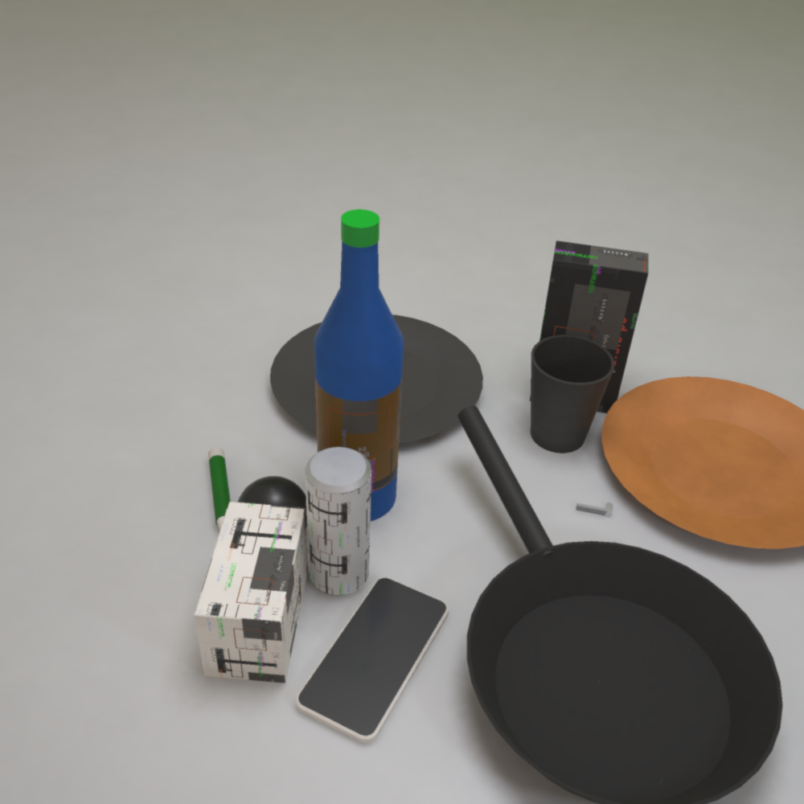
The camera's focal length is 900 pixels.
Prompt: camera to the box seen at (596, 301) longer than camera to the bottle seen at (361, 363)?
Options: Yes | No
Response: Yes

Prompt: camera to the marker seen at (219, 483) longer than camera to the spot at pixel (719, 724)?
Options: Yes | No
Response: Yes

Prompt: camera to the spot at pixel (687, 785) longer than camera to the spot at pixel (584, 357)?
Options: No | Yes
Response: No

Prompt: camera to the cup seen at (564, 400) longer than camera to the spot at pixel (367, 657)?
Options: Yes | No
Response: Yes

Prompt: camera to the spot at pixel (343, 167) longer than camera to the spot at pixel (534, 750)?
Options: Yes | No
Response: Yes

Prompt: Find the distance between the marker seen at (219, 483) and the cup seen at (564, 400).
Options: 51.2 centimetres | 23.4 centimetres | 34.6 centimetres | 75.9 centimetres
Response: 34.6 centimetres

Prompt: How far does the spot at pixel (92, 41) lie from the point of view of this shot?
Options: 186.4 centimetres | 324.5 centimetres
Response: 186.4 centimetres

